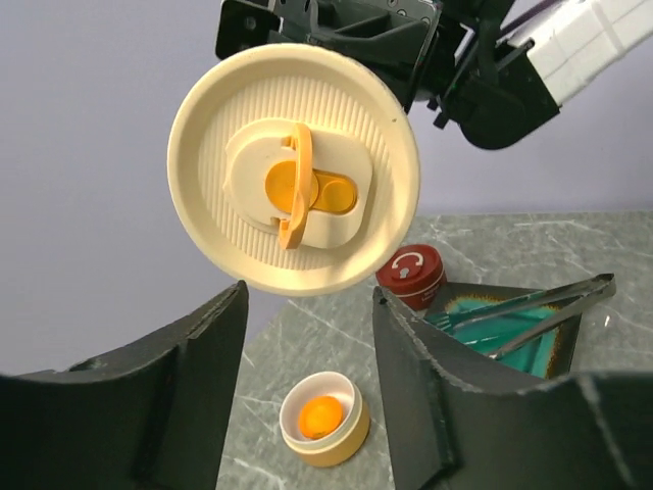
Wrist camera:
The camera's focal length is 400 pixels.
1. Need the closer of the spot at (349, 476) and the spot at (110, 287) to the camera.
It's the spot at (349, 476).
2. Which is nearer to us in this shot, the spot at (425, 175) or the spot at (199, 98)?
Should be the spot at (199, 98).
3. Estimate how far from the lens the spot at (187, 352) is.
It's 3.4 inches away.
4. Which is at a greater distance from the camera, the spot at (626, 438) or the spot at (554, 98)?
I think the spot at (554, 98).
